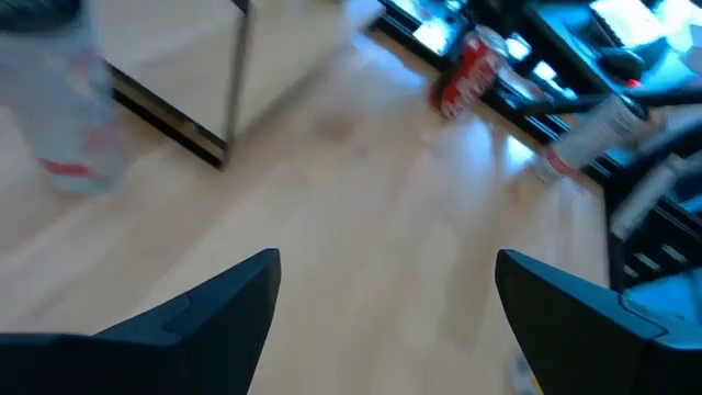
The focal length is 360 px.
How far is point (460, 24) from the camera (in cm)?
69.3
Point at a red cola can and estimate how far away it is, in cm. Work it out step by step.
Pixel: (464, 82)
Edge pixels: (455, 65), (489, 87)
Size in pixels = sqrt((489 - 455)**2 + (87 - 65)**2) = 40 px
Physical size ~ 5.7 cm
Distance from the camera = focal length * physical size / size in pixels = 360 * 5.7 / 40 = 51.3 cm
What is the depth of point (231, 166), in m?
0.36
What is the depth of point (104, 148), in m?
0.27
